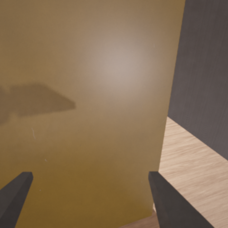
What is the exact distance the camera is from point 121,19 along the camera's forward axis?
157mm

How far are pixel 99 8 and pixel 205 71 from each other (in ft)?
1.627

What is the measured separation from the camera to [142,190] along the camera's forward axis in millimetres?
293

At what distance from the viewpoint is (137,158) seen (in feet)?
0.826

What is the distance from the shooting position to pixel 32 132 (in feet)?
0.577

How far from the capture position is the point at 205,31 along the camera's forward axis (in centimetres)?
50.8

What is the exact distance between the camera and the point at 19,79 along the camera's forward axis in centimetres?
14.9

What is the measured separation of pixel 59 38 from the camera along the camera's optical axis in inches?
5.73

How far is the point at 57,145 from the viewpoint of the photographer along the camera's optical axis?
194 millimetres

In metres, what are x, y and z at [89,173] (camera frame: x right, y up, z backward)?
(-0.037, -0.088, -0.232)

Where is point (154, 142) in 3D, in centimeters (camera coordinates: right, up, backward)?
(6.0, -4.3, -24.8)

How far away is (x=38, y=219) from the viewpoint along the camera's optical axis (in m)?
0.239

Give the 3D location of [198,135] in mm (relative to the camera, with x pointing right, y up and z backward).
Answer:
(307, -78, -605)
